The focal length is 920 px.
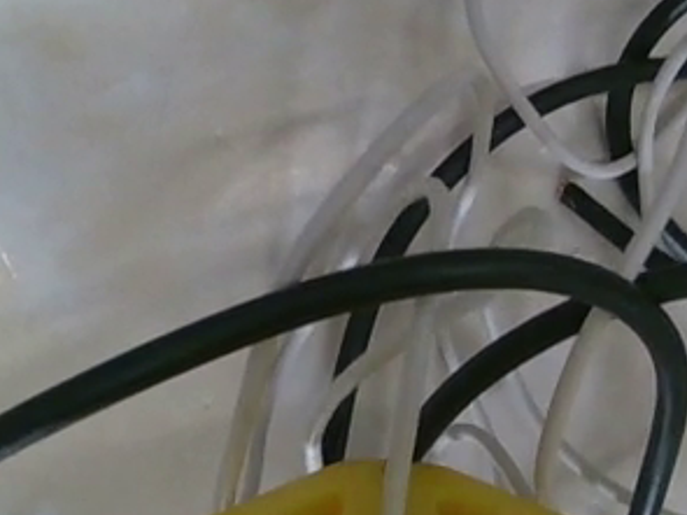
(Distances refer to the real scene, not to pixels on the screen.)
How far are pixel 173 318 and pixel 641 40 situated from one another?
0.236ft

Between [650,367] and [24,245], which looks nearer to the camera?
[24,245]

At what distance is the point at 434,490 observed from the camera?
3.36 inches

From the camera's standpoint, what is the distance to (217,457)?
0.374ft

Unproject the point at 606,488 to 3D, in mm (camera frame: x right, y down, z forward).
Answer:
(35, 31, 124)

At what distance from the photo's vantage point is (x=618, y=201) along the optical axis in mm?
125

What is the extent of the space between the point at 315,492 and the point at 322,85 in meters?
0.052

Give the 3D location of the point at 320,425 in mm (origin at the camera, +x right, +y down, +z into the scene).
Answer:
(-3, 20, 112)

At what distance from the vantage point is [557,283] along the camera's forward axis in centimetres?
7.9

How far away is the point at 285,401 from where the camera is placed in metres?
0.116

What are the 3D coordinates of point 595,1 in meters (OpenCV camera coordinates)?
(0.035, -0.035, 0.123)

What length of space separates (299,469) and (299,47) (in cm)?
5.2

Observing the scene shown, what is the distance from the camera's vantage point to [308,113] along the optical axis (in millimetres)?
114

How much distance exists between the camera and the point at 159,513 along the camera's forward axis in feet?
0.370

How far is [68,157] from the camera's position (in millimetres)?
108

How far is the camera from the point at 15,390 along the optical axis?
0.354ft

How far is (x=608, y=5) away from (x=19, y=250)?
0.083 m

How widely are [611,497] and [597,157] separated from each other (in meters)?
0.046

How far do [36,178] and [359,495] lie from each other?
5.3cm
